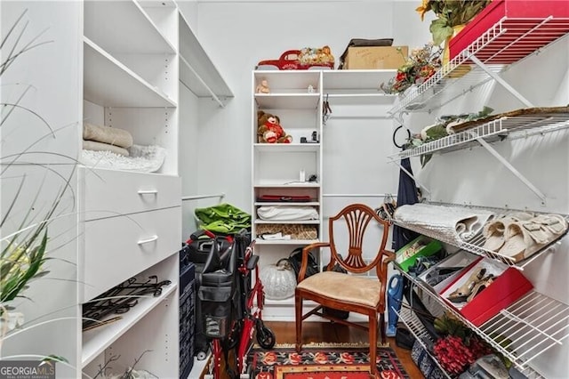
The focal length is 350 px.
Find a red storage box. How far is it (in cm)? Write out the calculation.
Position in the image: (492, 293)
Edges: (452, 306), (524, 277)
Apparent size = √((524 - 452)² + (306 - 277)²) = 78 px
Physical size ≈ 31.1 cm
Depth = focal length · physical size / apparent size = 350 · 31.1 / 78 = 139.6 cm
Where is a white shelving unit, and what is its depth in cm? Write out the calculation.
Position in the image: (301, 155)
Edges: (264, 315), (326, 69)
Apparent size = √((326 - 264)² + (315 - 69)²) = 254 px
Physical size ≈ 206.3 cm
Depth = focal length · physical size / apparent size = 350 · 206.3 / 254 = 284.3 cm
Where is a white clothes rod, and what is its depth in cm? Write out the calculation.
Position in the image: (358, 195)
Edges: (322, 195), (396, 196)
Apparent size = √((396 - 322)² + (196 - 195)²) = 74 px
Physical size ≈ 60.9 cm
Depth = focal length · physical size / apparent size = 350 · 60.9 / 74 = 288.0 cm
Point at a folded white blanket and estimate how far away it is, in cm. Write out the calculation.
Position in the image: (443, 220)
Edges: (393, 215), (492, 217)
Apparent size = √((492 - 393)² + (217 - 215)²) = 99 px
Physical size ≈ 45.3 cm
Depth = focal length · physical size / apparent size = 350 · 45.3 / 99 = 160.2 cm
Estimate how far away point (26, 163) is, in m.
1.05
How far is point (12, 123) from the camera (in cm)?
103.7
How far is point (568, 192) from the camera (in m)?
1.26
